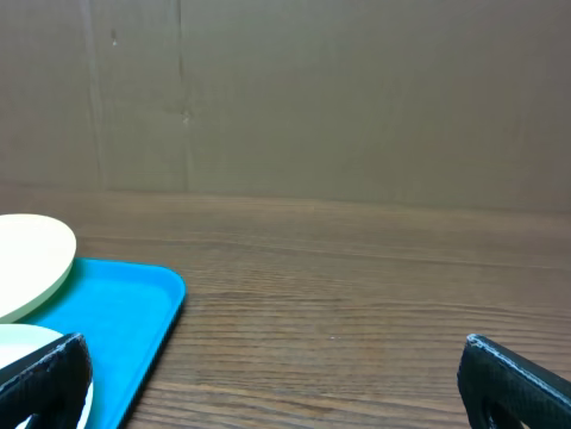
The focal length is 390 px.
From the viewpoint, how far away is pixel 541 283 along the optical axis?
0.441m

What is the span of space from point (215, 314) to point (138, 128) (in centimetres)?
36.1

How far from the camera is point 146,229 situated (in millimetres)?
514

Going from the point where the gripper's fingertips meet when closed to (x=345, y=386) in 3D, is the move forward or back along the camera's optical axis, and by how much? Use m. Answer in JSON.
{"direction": "forward", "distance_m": 0.206}

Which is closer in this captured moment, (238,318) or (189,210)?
(238,318)

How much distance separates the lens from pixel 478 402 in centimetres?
8.8

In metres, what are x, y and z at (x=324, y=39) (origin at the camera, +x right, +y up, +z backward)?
(0.053, 0.240, -0.531)

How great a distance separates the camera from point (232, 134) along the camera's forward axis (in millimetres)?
591

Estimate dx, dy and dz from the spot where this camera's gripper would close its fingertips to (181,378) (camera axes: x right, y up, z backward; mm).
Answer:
(-78, -94, -204)

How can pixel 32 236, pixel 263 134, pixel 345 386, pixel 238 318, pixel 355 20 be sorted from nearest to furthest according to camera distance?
pixel 345 386
pixel 238 318
pixel 32 236
pixel 355 20
pixel 263 134

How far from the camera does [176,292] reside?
0.381 m

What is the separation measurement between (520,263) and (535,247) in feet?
0.211

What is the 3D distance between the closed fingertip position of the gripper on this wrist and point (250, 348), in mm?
251

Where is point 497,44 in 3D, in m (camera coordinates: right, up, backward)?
(0.285, 0.228, -0.524)

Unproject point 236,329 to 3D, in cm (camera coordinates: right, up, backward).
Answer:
(-4.5, -10.5, -35.1)

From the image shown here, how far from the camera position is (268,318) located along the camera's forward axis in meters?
0.366

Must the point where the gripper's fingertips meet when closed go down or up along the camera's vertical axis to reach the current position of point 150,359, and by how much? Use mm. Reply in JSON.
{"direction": "down", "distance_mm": 79}

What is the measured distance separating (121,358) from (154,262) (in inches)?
5.81

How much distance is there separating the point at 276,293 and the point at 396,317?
121mm

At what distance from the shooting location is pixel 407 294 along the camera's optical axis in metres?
0.410

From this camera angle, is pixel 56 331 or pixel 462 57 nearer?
pixel 56 331

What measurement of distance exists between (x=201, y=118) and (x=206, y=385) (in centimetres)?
40.6

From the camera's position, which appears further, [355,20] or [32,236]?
[355,20]

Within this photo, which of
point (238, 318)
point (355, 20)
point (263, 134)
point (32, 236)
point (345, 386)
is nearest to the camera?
point (345, 386)

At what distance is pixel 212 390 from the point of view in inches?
11.47

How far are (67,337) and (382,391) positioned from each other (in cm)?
26.9

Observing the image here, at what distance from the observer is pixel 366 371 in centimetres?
31.6
